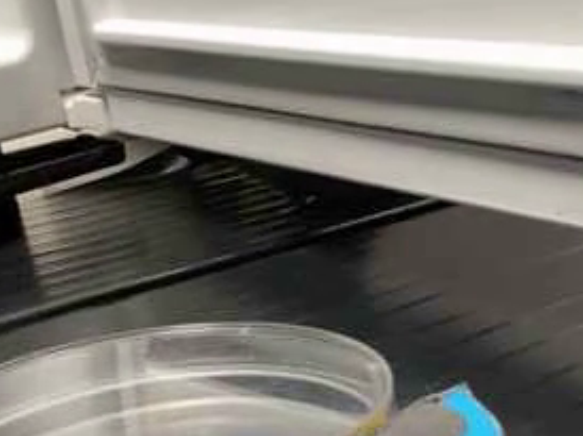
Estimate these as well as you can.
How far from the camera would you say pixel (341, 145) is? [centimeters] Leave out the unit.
31.8
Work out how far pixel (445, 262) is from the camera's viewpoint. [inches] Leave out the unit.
13.3
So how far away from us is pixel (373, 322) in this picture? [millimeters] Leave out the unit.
303
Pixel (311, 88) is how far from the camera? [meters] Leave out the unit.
0.318
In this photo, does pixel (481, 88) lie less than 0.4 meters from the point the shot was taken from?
yes
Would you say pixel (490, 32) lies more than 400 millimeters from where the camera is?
no
